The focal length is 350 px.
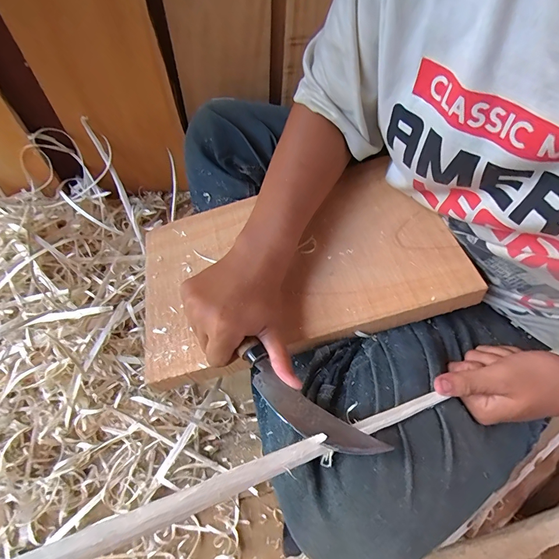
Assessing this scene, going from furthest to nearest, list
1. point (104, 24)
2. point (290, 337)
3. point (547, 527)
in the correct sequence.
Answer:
point (104, 24)
point (547, 527)
point (290, 337)

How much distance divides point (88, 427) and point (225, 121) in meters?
0.43

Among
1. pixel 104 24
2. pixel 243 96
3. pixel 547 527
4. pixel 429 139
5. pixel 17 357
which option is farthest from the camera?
pixel 243 96

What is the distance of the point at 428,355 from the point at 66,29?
514 millimetres

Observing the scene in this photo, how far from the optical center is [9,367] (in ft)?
1.52

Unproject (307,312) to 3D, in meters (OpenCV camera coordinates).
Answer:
(0.027, 0.032, 0.340)

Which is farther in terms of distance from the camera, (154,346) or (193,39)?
(193,39)

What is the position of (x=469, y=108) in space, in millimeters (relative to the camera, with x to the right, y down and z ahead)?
(126, -114, 235)

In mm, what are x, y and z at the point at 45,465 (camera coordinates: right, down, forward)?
(-292, 232, 441)

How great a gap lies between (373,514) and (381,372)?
103 mm

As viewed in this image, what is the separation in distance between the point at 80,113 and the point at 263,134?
0.862 feet

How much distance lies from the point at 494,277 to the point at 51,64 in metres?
0.54

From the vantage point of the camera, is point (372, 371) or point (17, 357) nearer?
point (372, 371)

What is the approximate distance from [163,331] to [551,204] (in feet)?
1.12

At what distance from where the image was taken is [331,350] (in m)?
0.33

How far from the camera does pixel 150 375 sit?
33.6 cm

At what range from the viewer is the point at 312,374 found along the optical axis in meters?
0.31

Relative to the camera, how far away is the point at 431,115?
267 millimetres

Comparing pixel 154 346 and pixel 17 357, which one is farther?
pixel 17 357

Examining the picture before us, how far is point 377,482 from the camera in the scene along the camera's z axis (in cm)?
24.6

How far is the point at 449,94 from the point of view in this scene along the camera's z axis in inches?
9.70

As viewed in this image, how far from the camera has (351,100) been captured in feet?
1.08

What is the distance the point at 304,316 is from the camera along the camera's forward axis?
33.8 centimetres
